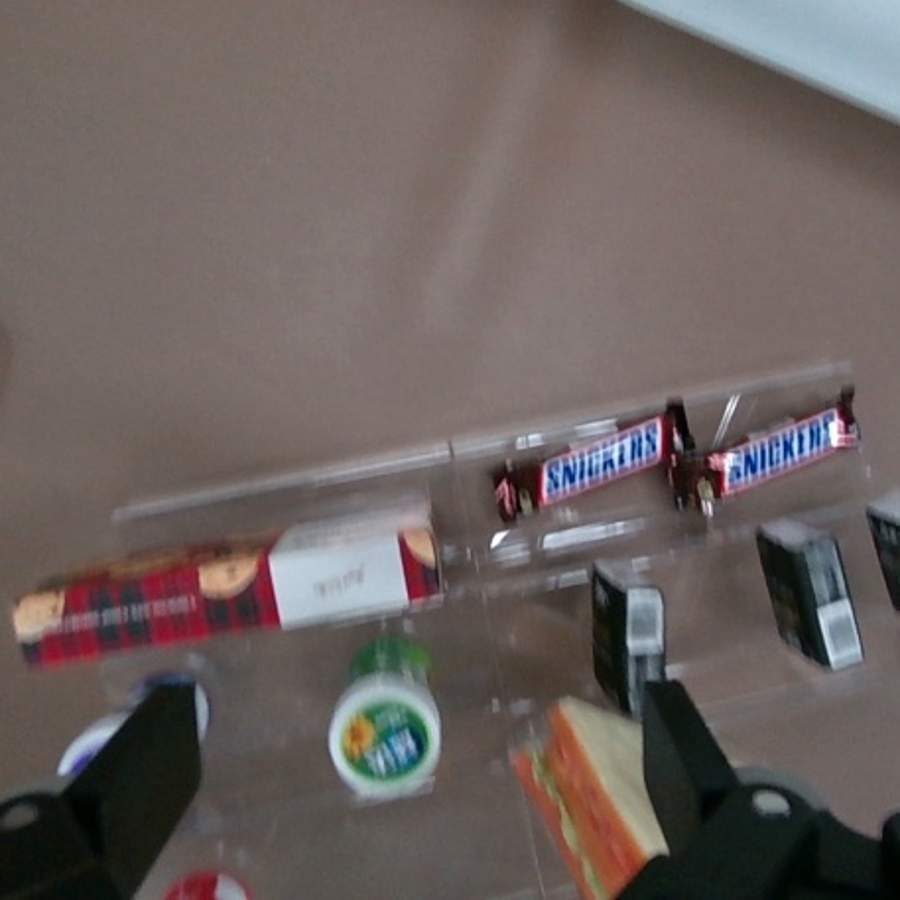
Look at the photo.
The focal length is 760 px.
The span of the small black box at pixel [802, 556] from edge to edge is 4.3 centimeters.
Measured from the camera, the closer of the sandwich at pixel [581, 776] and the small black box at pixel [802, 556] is the sandwich.
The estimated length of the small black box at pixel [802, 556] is 8.2 centimeters.
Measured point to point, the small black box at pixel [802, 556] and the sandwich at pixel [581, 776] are 17.0 centimeters apart.
